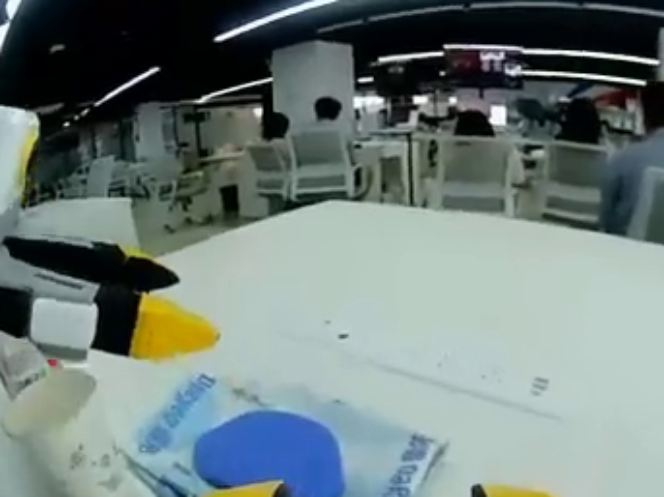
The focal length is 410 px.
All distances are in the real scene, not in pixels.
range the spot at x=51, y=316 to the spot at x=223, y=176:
497.2 centimeters.
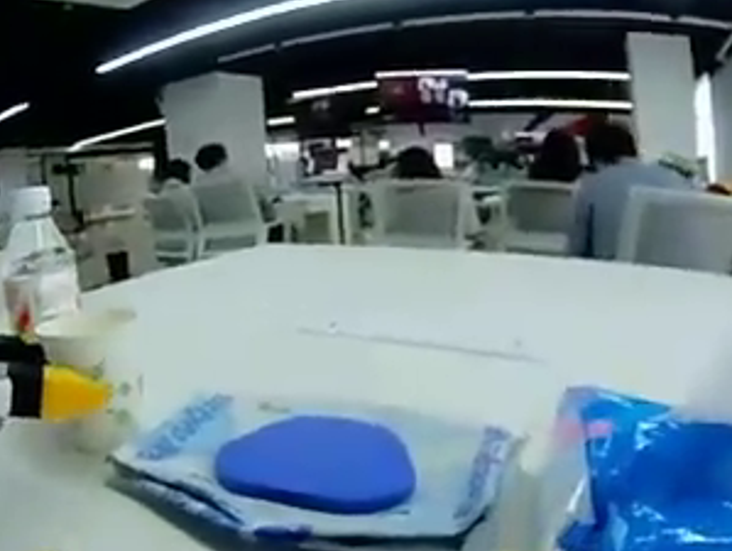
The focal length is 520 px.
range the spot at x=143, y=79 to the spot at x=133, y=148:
84.8 centimeters.
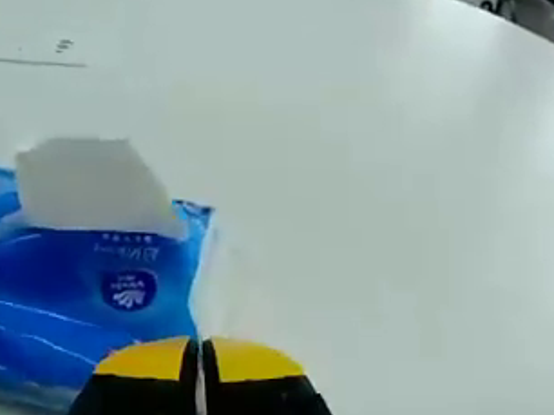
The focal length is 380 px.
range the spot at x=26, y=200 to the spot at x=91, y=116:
16.6 centimeters.
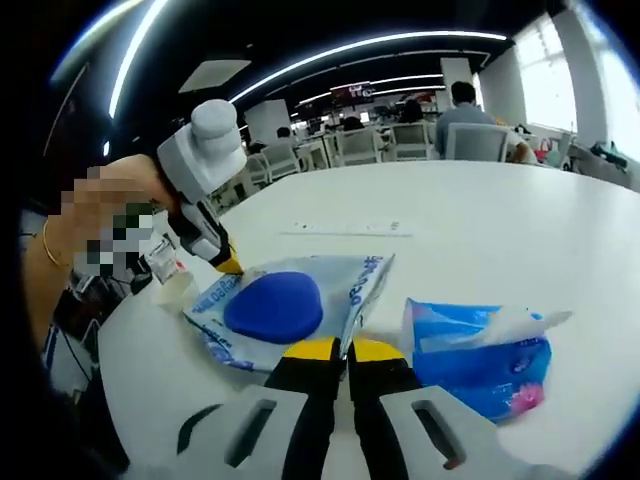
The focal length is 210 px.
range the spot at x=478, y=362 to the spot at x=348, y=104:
354.6 centimeters.
